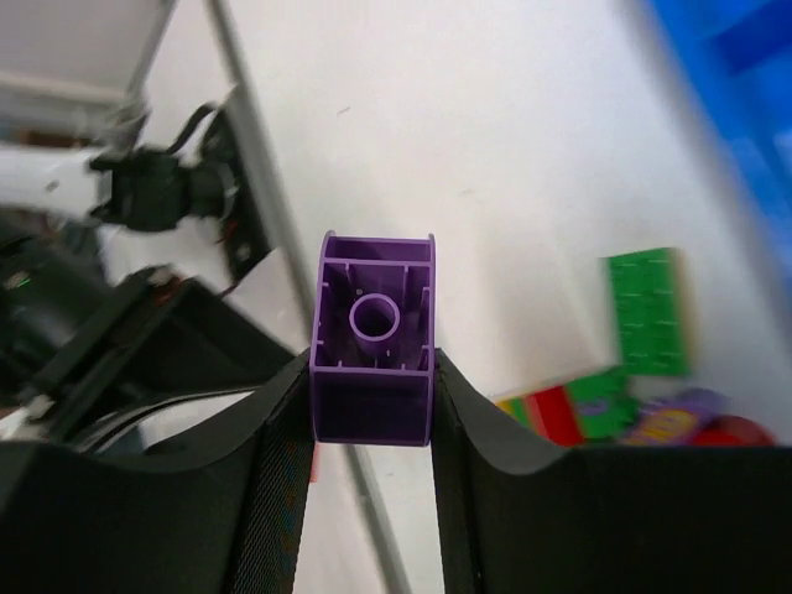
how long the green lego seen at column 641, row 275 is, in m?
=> 0.062 m end to end.
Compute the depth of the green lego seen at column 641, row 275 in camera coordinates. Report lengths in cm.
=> Approximately 24.4 cm.
